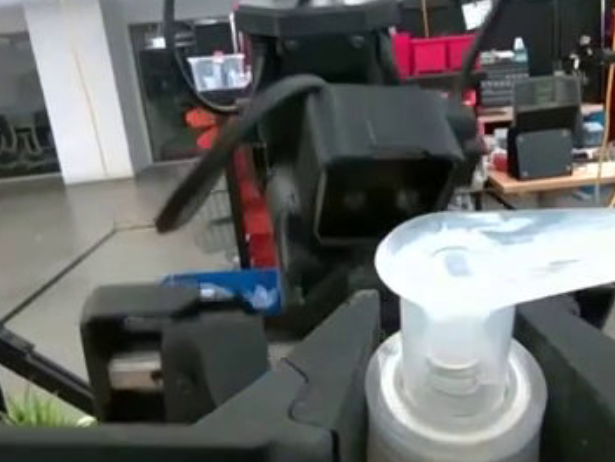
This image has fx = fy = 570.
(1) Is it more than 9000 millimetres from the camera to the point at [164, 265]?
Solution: no
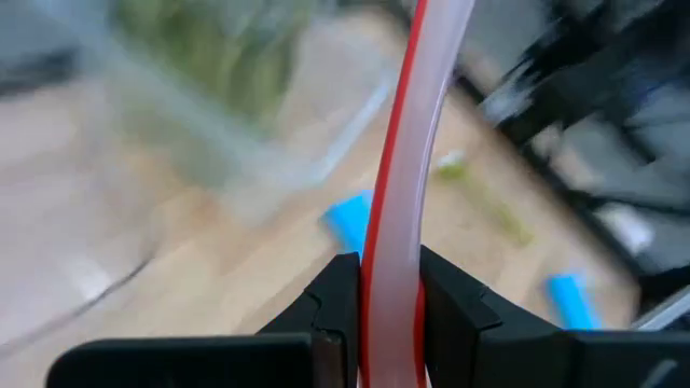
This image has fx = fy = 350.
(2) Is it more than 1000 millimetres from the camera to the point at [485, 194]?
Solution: no
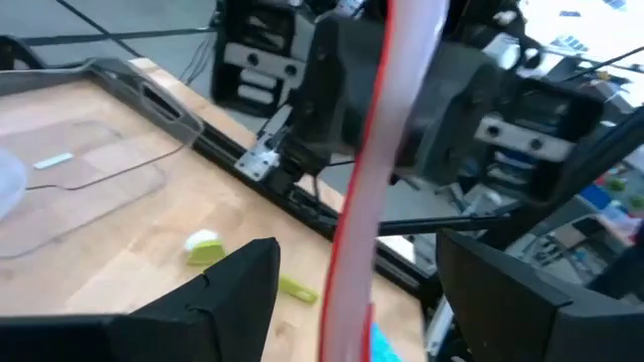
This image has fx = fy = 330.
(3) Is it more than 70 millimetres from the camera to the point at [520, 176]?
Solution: yes
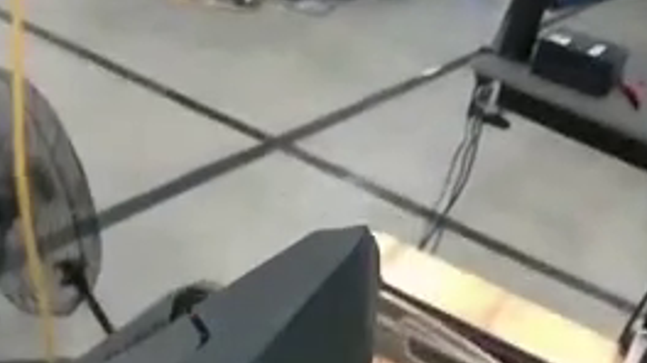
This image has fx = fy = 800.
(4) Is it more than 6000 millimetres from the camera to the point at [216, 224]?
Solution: no
